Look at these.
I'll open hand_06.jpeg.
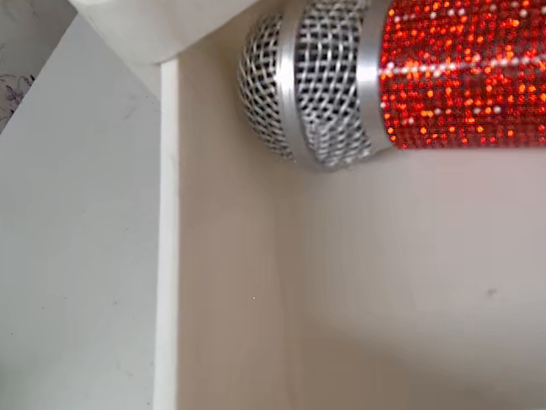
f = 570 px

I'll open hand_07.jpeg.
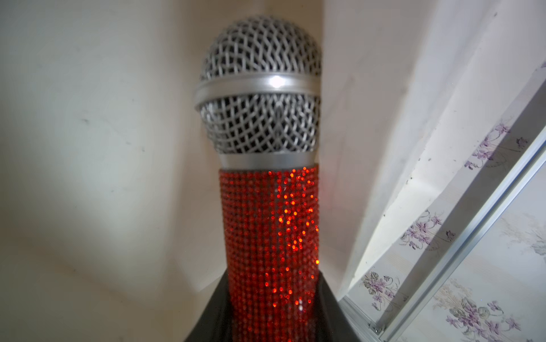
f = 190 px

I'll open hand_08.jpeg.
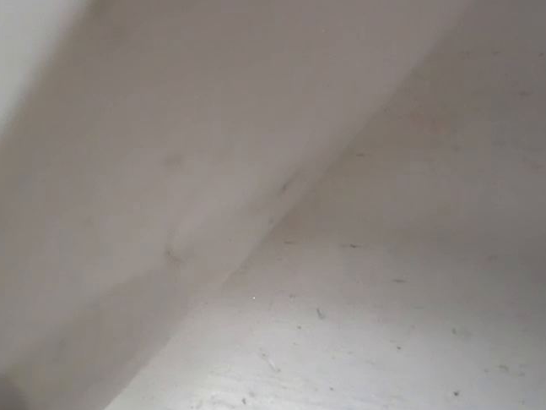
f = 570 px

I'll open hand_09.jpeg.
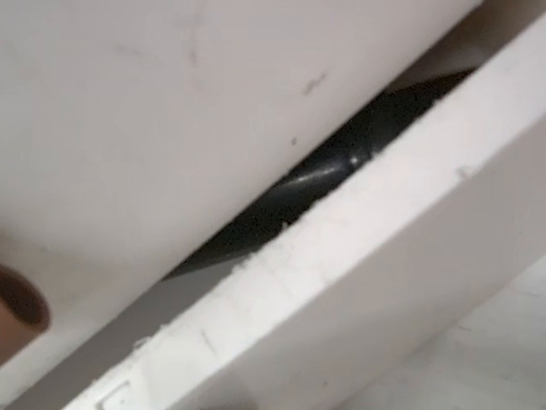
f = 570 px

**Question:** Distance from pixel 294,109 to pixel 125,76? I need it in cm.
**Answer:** 3

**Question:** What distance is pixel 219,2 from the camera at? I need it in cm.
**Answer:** 8

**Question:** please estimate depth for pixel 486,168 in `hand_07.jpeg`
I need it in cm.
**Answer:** 43

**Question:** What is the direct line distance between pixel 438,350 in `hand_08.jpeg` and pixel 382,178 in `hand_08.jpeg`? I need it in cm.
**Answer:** 5

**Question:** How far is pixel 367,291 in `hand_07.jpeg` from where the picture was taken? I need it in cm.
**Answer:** 61

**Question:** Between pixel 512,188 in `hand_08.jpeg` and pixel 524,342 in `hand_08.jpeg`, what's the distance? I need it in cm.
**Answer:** 4

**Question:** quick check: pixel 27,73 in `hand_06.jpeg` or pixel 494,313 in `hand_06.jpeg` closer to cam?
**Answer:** pixel 494,313 in `hand_06.jpeg`

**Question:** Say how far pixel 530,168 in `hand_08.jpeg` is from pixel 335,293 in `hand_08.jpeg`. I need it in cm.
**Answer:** 6

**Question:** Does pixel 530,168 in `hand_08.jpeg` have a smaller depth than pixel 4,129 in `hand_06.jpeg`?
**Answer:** yes

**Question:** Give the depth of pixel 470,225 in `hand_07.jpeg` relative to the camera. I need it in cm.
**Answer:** 42

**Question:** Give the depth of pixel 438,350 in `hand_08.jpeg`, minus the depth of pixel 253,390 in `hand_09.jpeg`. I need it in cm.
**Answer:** 5

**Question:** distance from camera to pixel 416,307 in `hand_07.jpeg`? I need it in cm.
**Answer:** 51

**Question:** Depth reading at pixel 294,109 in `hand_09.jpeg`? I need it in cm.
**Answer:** 10

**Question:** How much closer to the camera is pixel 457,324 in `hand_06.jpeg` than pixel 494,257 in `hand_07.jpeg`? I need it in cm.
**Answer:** 28

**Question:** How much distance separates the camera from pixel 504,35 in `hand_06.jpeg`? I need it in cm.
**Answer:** 13

